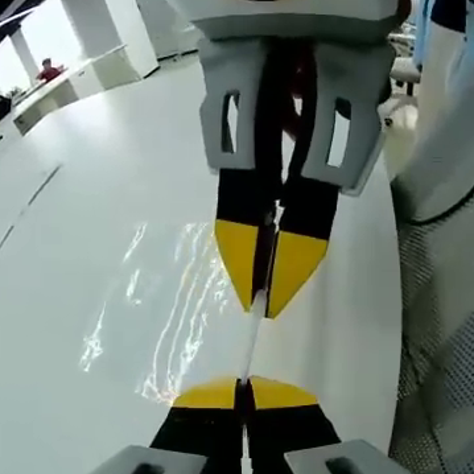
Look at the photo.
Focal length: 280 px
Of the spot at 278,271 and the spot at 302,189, the spot at 302,189 is higher.
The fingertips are seven centimetres off the table.
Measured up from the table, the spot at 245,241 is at ten centimetres.
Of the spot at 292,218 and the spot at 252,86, the spot at 252,86 is higher.
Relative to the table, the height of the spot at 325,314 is zero centimetres.
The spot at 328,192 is twelve centimetres above the table.
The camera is nineteen centimetres above the table.
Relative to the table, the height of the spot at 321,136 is fourteen centimetres.
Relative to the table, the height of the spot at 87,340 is zero centimetres.
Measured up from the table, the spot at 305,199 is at twelve centimetres.
